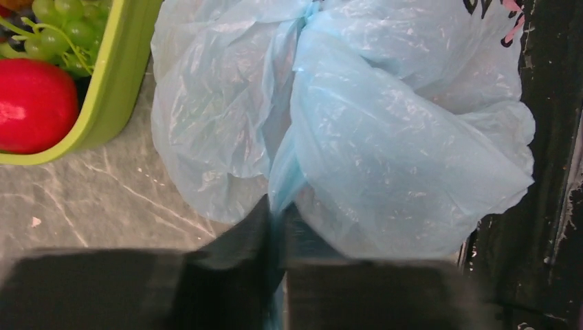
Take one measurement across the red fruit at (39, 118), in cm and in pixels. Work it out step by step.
Real span ≈ 7.2 cm
Edges: (39, 60), (39, 152)
Span in the image = 152 - 60 = 92 px
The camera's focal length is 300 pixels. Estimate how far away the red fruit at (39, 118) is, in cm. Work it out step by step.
Depth = focal length × real span / span in the image = 300 × 7.2 / 92 = 23.5 cm
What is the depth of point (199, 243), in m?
0.298
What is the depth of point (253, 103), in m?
0.139
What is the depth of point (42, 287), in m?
0.031
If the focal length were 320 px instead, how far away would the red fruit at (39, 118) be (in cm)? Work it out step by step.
Depth = focal length × real span / span in the image = 320 × 7.2 / 92 = 25.0 cm
